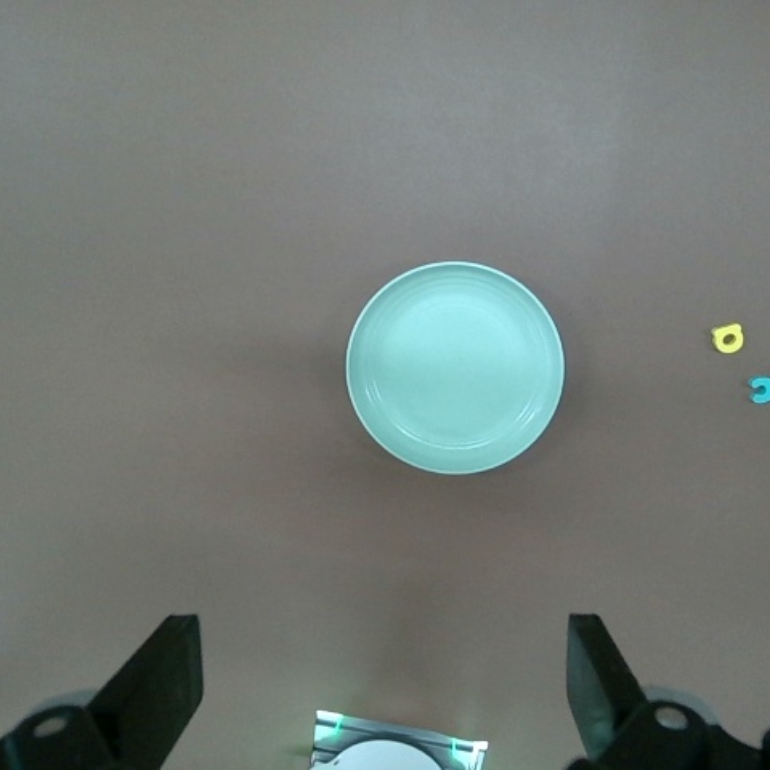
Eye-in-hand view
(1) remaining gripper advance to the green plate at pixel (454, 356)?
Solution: 0.426 m
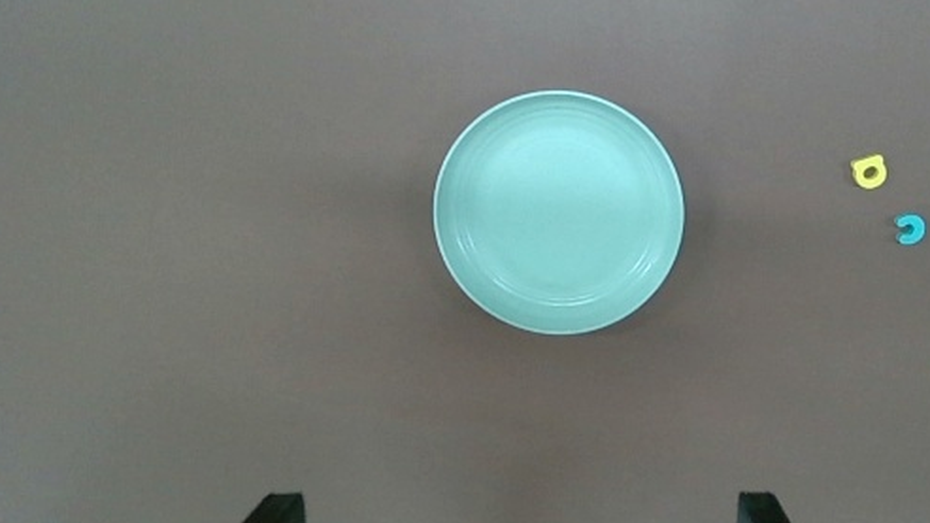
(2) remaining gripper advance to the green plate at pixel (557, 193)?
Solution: 0.438 m
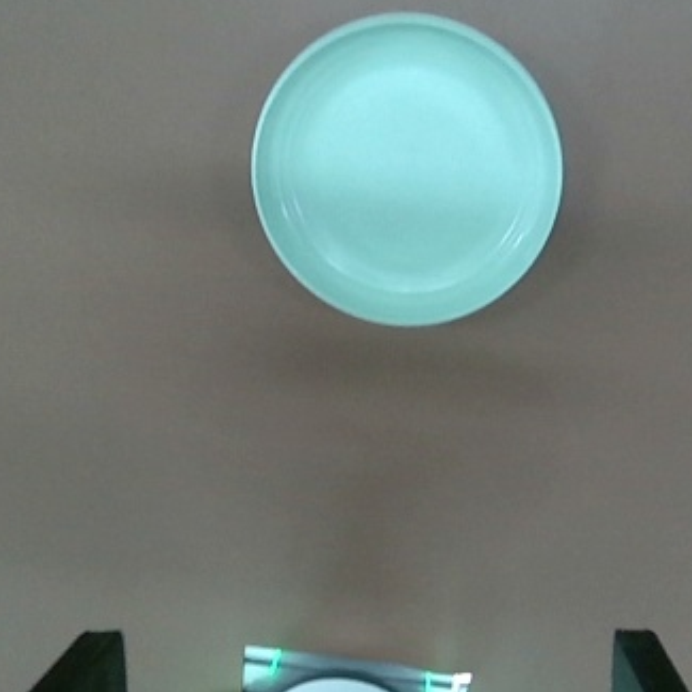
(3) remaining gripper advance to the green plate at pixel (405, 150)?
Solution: 0.391 m
